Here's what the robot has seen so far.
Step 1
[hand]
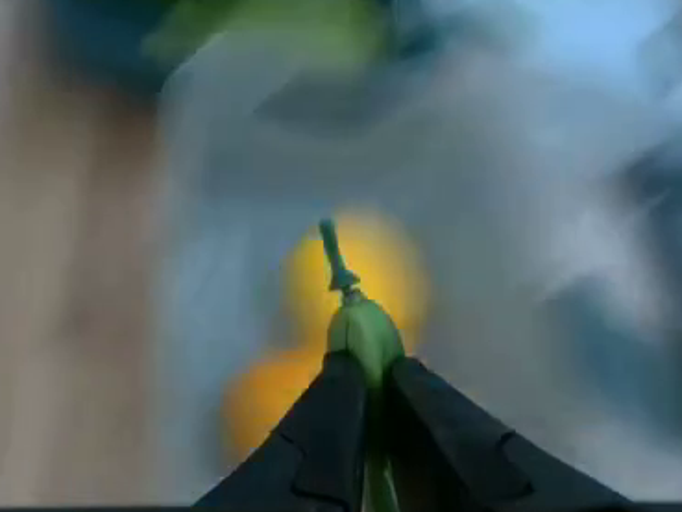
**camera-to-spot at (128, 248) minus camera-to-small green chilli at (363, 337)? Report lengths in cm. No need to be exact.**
by 16cm

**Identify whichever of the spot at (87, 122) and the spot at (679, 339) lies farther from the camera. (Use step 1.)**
The spot at (679, 339) lies farther out.

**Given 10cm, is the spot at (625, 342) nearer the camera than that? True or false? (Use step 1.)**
false

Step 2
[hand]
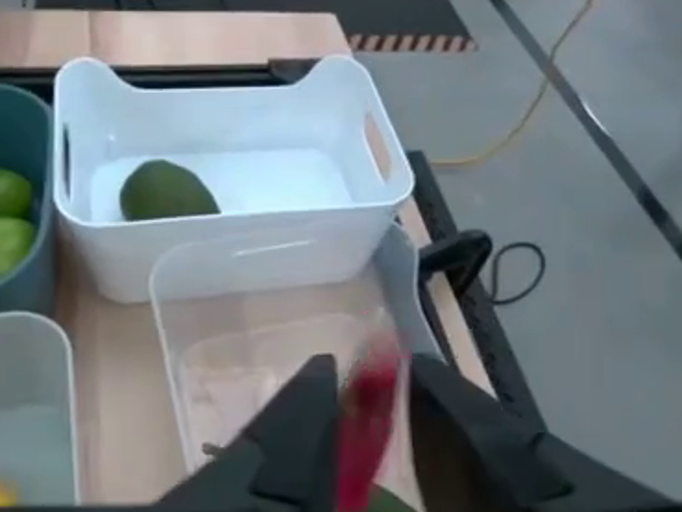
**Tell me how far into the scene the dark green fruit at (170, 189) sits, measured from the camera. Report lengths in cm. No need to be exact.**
35cm from the camera.

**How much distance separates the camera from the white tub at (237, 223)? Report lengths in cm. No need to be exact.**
31cm or so.

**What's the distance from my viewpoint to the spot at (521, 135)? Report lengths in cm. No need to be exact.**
Its depth is about 202cm.

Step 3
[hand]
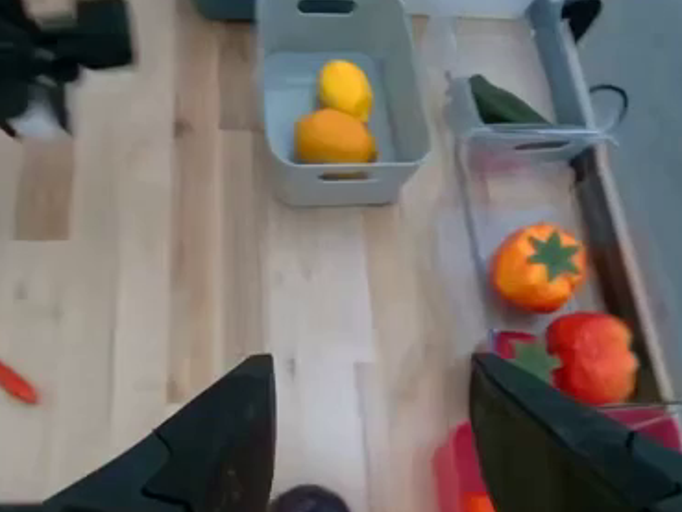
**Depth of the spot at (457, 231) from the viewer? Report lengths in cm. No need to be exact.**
About 58cm from the camera.

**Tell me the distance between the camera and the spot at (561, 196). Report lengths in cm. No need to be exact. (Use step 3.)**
Roughly 62cm from the viewpoint.

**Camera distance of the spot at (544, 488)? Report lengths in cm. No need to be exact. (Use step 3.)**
Approximately 8cm.

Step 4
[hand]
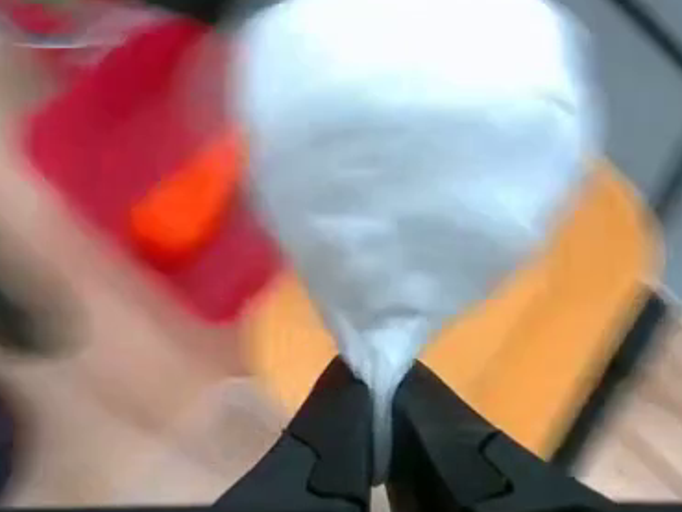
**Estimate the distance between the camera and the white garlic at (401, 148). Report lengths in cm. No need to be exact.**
Approximately 8cm.

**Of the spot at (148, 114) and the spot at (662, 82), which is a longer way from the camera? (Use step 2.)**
Farther: the spot at (662, 82)

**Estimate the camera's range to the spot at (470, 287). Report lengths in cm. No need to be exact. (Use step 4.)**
Looks like 9cm.

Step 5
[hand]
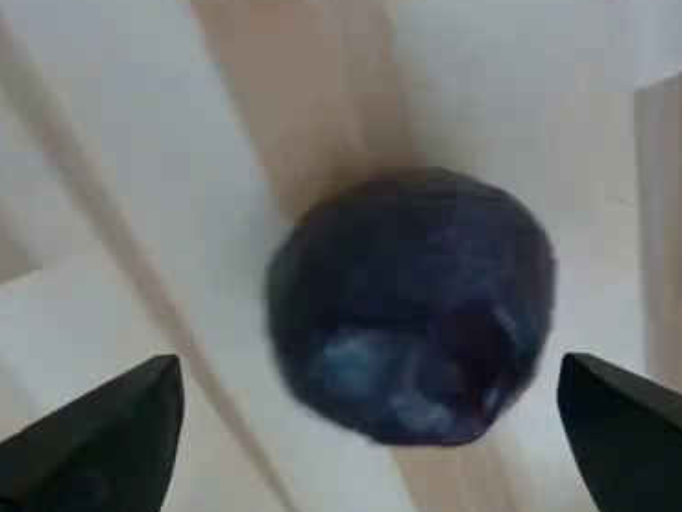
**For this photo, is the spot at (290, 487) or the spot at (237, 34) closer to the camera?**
The spot at (237, 34) is closer to the camera.

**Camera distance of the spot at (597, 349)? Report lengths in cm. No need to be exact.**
I'd say 19cm.

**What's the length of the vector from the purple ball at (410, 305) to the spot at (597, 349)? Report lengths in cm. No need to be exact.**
I get 11cm.

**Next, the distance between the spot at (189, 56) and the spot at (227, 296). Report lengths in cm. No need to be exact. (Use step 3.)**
Straight line: 26cm.

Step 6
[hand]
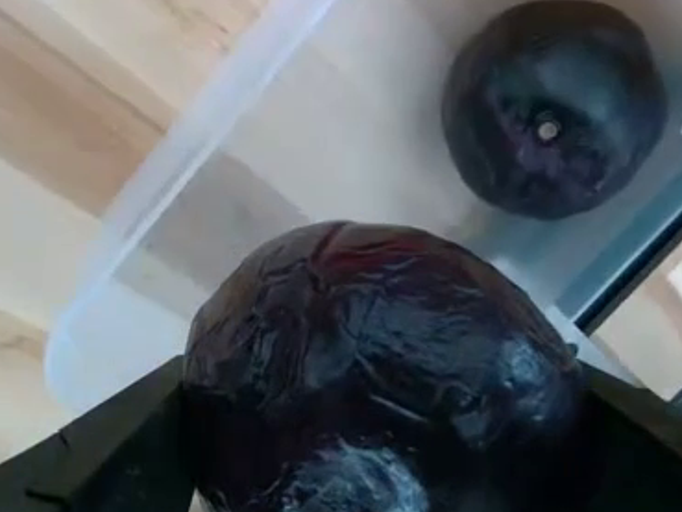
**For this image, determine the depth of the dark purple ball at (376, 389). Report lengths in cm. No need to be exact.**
8cm.

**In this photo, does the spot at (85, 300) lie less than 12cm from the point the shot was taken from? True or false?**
false

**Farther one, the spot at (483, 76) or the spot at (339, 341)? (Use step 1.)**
My answer is the spot at (483, 76).

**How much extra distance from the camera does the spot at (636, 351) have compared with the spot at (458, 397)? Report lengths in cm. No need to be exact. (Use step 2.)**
144cm more distance.

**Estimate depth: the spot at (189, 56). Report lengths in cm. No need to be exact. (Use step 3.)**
61cm or so.

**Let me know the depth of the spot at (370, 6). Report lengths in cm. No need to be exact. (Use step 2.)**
The spot at (370, 6) sits about 229cm away.

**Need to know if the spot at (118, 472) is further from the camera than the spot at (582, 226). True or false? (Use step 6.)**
false

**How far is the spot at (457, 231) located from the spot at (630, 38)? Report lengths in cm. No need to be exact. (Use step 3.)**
Close to 181cm.

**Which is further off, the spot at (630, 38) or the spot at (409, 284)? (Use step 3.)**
the spot at (630, 38)

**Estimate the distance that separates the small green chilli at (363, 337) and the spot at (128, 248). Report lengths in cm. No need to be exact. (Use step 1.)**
They're about 19cm apart.

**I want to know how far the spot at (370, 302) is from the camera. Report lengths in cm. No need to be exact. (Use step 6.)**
Roughly 8cm.

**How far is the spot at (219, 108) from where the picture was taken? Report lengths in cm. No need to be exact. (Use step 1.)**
It's about 27cm away.

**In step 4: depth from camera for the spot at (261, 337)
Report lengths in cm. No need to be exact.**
It's 25cm away.

